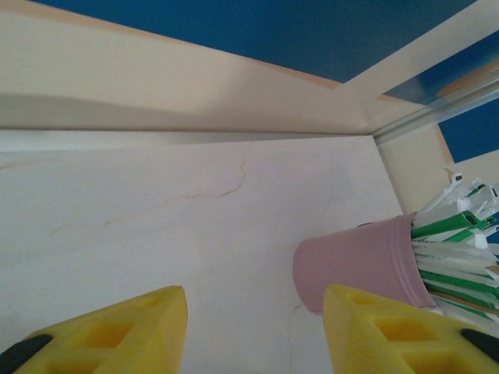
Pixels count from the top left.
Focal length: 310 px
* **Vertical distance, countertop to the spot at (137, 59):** 9.7 centimetres
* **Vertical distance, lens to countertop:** 27.6 centimetres
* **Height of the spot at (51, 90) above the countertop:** 4.4 centimetres
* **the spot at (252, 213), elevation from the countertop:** 0.0 centimetres
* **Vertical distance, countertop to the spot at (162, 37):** 12.4 centimetres
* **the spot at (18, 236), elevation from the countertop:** 0.0 centimetres
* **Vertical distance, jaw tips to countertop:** 20.2 centimetres
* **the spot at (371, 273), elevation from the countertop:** 10.7 centimetres
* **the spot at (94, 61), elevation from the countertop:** 8.7 centimetres
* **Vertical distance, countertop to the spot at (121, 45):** 10.7 centimetres
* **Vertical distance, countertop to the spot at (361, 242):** 10.0 centimetres
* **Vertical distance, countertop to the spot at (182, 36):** 13.0 centimetres
